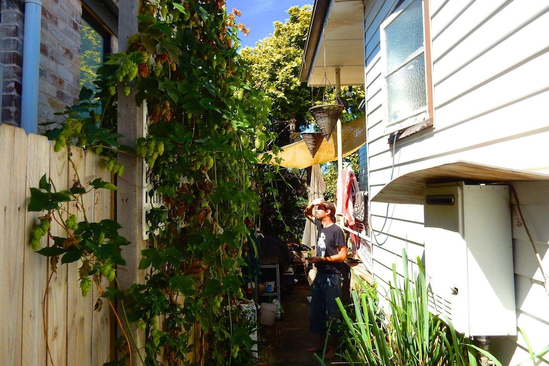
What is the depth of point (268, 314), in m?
5.676
